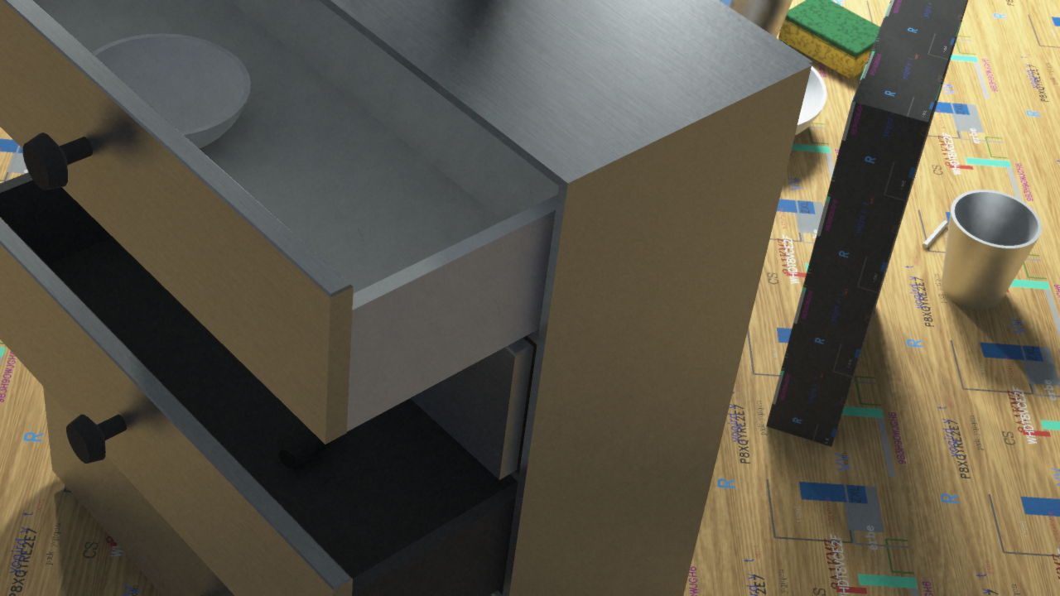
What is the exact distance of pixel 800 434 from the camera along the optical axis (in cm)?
142.1

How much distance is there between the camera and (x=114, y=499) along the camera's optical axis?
4.065ft

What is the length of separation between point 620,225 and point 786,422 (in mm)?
581

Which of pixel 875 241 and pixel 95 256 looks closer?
pixel 95 256

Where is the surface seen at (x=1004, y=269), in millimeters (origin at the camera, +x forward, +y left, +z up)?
(1518, -391, 24)

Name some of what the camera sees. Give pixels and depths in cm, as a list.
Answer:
- box [864, 213]: 127.3 cm

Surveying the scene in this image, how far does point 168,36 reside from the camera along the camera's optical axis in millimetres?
990

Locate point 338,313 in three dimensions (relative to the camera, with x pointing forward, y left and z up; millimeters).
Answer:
(774, 80, -6)

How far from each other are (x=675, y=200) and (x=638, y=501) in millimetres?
233

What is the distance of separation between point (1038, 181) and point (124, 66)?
991 millimetres

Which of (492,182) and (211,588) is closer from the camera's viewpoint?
(492,182)

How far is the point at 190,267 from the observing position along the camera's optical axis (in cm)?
85.7

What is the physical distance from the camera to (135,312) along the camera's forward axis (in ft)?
3.797

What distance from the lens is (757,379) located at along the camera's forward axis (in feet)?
4.813

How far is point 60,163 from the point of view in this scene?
0.870 meters

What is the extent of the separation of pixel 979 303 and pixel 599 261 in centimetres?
75.5

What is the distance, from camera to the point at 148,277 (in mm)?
1182

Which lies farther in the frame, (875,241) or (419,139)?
(875,241)
